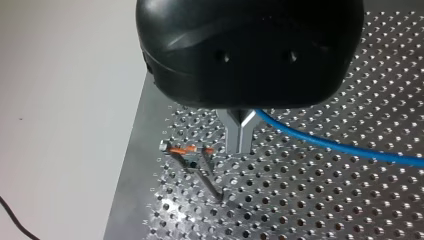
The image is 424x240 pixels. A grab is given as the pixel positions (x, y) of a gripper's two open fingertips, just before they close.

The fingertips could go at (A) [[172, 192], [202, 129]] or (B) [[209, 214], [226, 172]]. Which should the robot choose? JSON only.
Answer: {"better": "A", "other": "misses"}

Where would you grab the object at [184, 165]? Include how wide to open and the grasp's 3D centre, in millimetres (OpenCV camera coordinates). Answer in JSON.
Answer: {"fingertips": [[173, 179], [198, 139]], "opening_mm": 39, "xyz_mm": [-24, 24, 249]}

